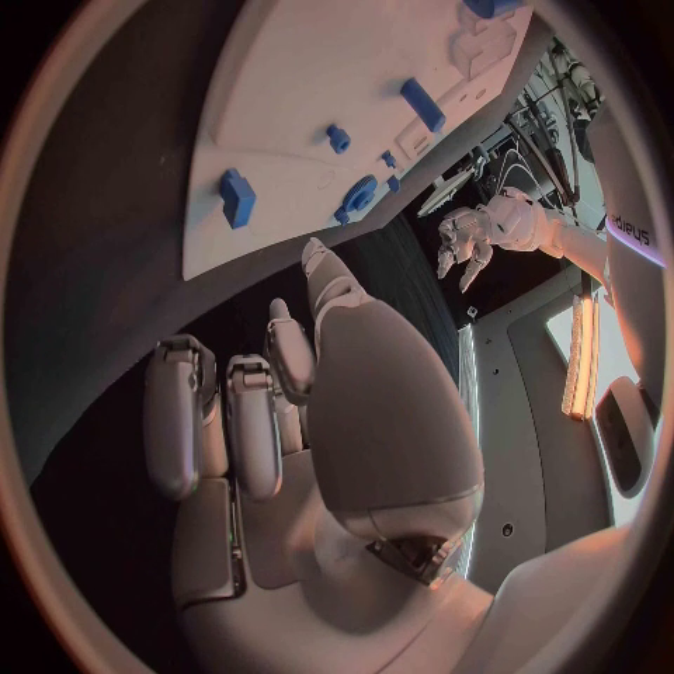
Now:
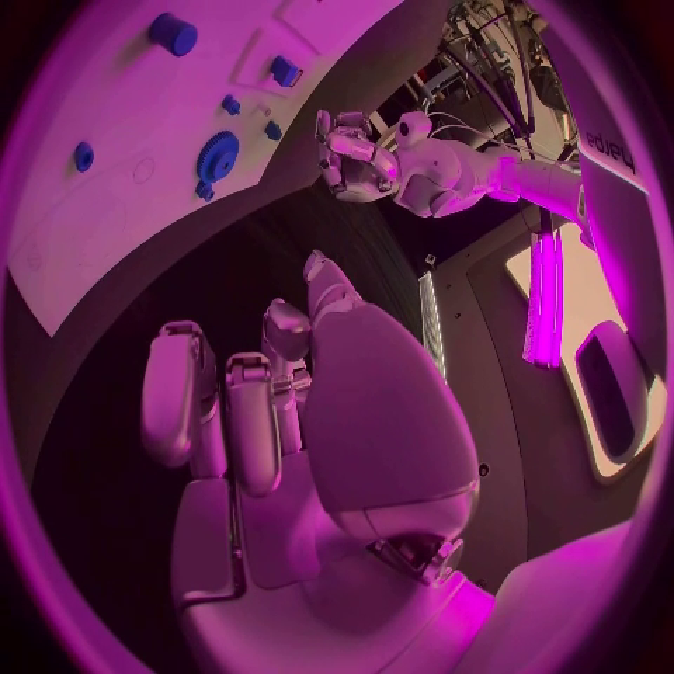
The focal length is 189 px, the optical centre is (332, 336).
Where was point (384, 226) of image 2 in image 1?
[430, 274]
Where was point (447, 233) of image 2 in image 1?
[490, 288]
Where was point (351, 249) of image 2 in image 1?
[403, 292]
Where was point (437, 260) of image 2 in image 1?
[478, 313]
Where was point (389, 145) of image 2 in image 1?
[442, 198]
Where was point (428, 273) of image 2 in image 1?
[469, 325]
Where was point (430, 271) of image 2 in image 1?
[470, 324]
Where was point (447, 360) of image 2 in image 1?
[482, 415]
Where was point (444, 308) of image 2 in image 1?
[482, 363]
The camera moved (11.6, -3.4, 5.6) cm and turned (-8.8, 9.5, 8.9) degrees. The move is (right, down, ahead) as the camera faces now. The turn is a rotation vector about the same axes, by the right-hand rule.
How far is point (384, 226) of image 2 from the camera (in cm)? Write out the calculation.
Match in image 1: (430, 274)
Lens distortion: too large to triangulate
Estimated depth ≈ 228.6 cm
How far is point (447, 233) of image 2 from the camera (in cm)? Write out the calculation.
Match in image 1: (490, 288)
Lens distortion: too large to triangulate
Estimated depth ≈ 228.9 cm
